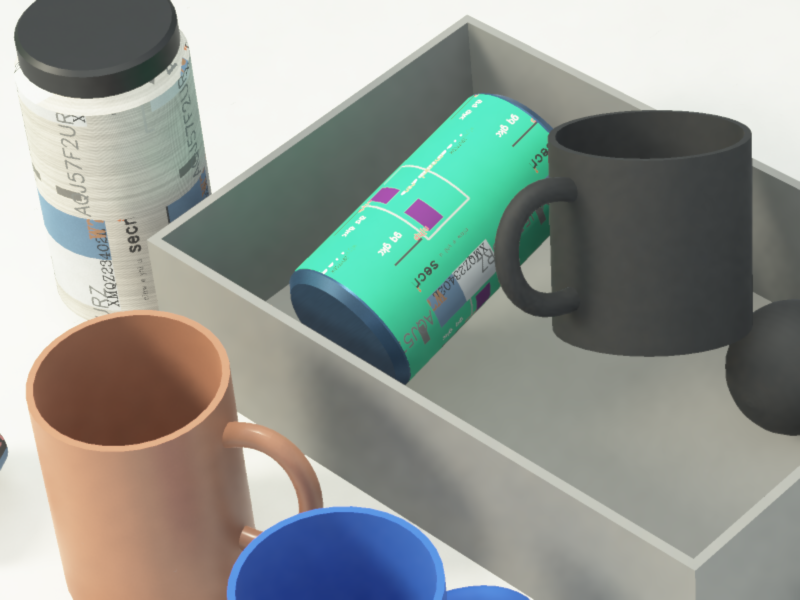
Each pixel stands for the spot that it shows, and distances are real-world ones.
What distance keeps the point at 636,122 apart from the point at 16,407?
11.73 inches

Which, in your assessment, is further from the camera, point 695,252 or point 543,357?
point 543,357

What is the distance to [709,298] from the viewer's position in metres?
1.25

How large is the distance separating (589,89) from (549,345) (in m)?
0.12

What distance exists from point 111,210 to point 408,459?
18.0cm

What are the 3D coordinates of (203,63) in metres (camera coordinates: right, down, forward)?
(-0.096, -0.116, 1.538)

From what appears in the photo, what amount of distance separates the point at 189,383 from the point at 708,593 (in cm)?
23.3

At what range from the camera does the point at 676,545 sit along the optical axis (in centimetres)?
126.9

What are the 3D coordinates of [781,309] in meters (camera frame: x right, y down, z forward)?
(0.157, 0.004, 1.287)

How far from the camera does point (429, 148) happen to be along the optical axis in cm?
131.6

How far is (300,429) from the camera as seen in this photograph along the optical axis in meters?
1.32

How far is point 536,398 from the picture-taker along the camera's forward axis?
1339 millimetres

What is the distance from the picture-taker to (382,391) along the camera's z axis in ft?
4.11

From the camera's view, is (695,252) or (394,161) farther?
(394,161)

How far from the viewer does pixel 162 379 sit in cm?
127.0

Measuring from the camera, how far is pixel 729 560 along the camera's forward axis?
117.7 centimetres

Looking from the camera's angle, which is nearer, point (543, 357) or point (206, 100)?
point (543, 357)
